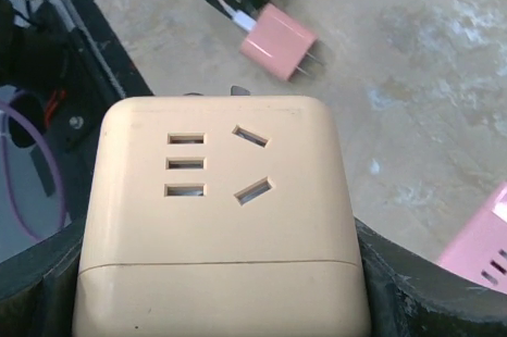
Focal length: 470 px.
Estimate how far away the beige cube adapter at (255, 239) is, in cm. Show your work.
Physical size: about 5.5 cm
Endpoints: (84, 239), (356, 239)
Size in pixels = 356 - 84 = 272 px
Distance = focal length * physical size / size in pixels = 470 * 5.5 / 272 = 9.5 cm
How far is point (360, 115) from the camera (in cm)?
32.9
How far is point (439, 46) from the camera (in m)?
0.310
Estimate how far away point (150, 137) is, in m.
0.105
